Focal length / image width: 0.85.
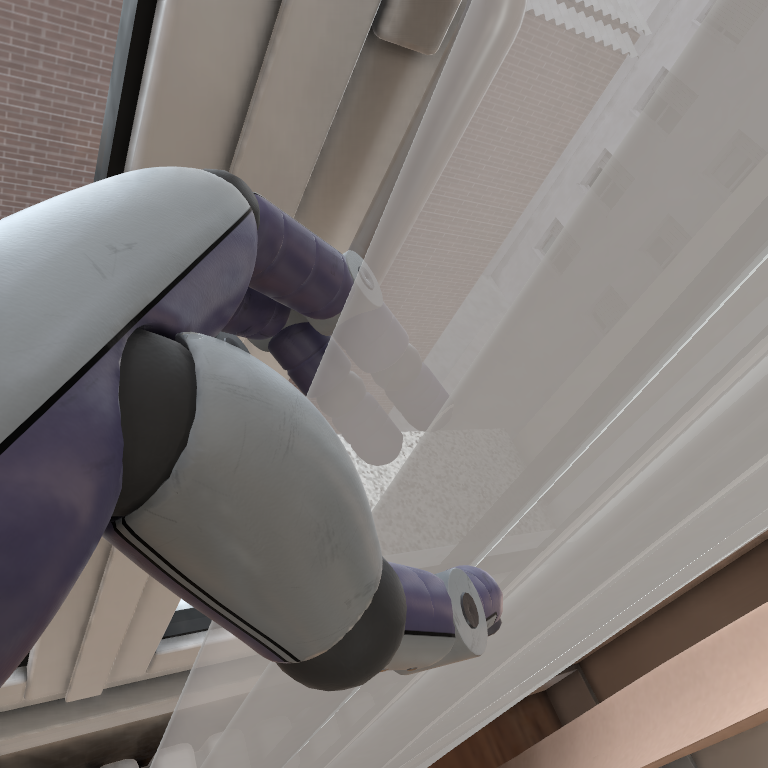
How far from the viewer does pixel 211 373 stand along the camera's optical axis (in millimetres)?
83

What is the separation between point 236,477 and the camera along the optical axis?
8.2 centimetres

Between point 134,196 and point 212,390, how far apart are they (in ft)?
0.122

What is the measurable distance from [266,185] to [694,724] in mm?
747

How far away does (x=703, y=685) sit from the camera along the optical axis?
29.20 inches

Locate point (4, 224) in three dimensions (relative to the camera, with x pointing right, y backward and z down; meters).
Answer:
(-0.048, -0.084, -0.020)

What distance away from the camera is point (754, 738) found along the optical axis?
1.499 metres

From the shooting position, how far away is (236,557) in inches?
3.37

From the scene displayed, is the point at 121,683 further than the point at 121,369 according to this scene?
Yes

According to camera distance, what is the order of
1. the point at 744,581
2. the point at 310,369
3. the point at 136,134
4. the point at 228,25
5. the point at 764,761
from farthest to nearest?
the point at 764,761
the point at 744,581
the point at 136,134
the point at 228,25
the point at 310,369

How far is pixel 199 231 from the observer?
10.3 cm

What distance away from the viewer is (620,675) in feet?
5.138

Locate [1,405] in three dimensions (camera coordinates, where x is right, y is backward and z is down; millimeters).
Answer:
(-35, -61, 2)

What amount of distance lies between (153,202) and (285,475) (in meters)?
0.047

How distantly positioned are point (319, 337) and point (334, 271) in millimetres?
35

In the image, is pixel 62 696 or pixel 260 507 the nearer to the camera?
pixel 260 507

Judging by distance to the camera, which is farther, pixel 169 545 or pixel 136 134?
pixel 136 134

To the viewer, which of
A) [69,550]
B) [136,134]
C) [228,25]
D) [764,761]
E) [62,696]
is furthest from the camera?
[764,761]

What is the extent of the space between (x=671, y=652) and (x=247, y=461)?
162.7cm

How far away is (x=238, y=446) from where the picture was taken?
0.271ft

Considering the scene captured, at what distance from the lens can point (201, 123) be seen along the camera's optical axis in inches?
9.70

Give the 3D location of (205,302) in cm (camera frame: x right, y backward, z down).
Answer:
(-2.7, -10.0, -1.2)

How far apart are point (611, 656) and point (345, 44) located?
165.8 centimetres
